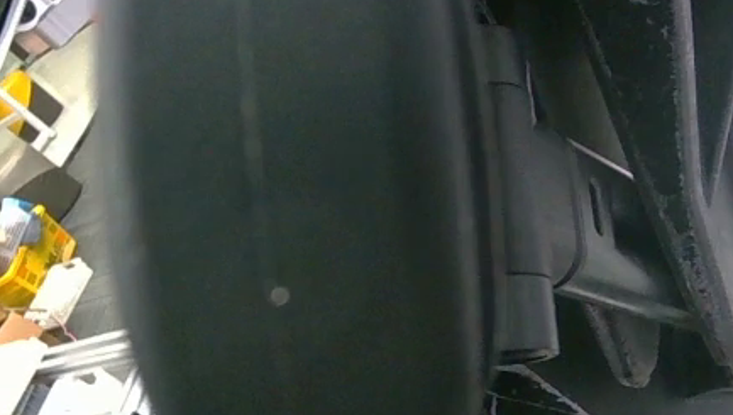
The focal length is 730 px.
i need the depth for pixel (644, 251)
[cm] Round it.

Maybe 12 centimetres.

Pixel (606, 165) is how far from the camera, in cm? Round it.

Pixel (606, 165) sits about 12 centimetres away.

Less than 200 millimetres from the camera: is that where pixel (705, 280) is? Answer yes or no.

Yes

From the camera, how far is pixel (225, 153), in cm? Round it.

Maybe 5 centimetres.

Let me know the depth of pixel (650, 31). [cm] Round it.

Roughly 11 centimetres.

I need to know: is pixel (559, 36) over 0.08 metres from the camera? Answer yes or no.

Yes

